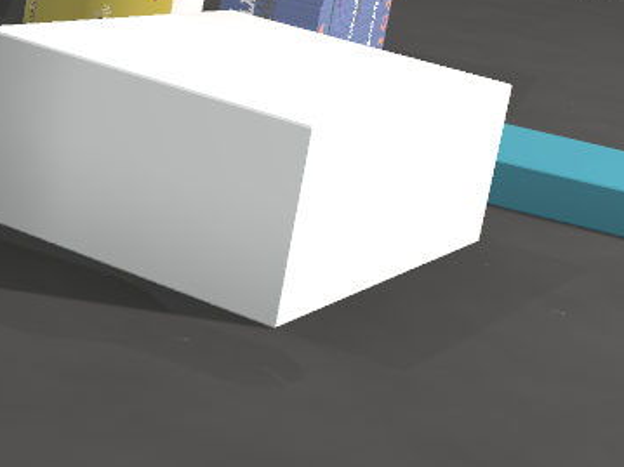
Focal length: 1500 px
How far does the spot at 440,68 lie from the point of view of this shot? No need to be exact.
Roughly 60 centimetres.

Distance of the spot at 58,190 from the lens? No need to be exact.
Roughly 50 centimetres.

dist the spot at 280,136 to the spot at 339,351? No need to be exact.
Roughly 7 centimetres.

What depth would a depth sensor at the camera report for the spot at 339,351? No need to be exact.
Roughly 46 centimetres.

Work out how far the spot at 30,198 is from the camera's viewpoint. No need to be exact.
Roughly 51 centimetres.

The spot at 51,78 is how far from the camera? No need to be exact.
Roughly 50 centimetres.

The spot at 280,136 is how far from the camera? No need to be exact.
Roughly 46 centimetres.

